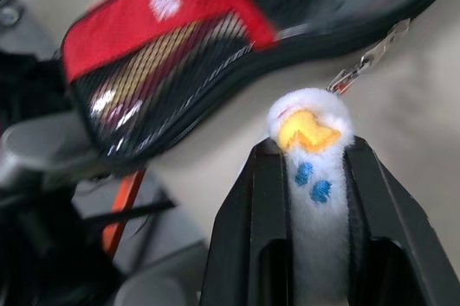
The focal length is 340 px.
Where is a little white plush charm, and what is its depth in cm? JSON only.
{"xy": [311, 158], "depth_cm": 7.5}
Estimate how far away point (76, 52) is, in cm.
22.2
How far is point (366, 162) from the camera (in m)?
0.073
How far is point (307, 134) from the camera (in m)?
0.079
